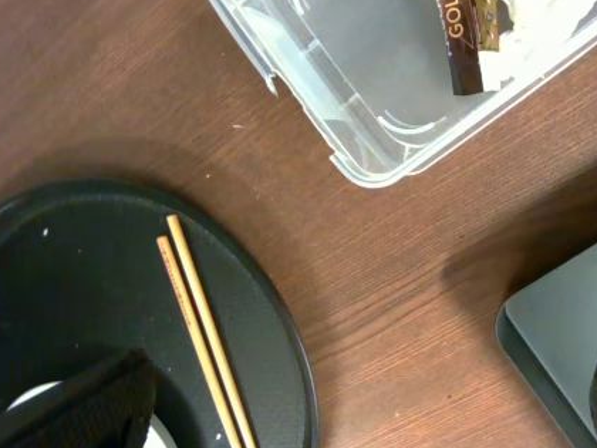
(1) Along the approach direction, how far must the gripper still advance to reach the round black tray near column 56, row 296? (Unit: mm)
Solution: 250
(2) How far across, left or right, is the round black tray from the jaws? (Unit: mm) Count right as positive.
Solution: -270
